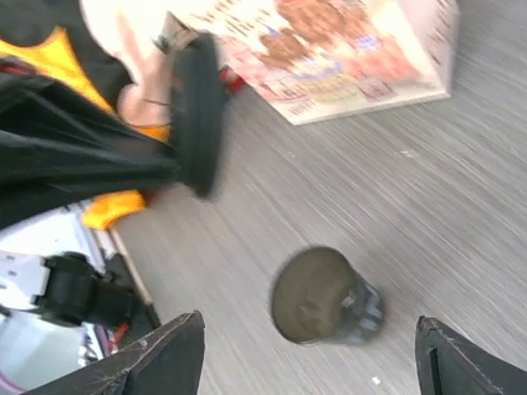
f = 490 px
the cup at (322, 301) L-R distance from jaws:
right 9 millimeters
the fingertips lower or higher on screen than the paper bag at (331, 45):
lower
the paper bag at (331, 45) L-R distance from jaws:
right 17 millimeters
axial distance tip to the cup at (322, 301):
211 millimeters
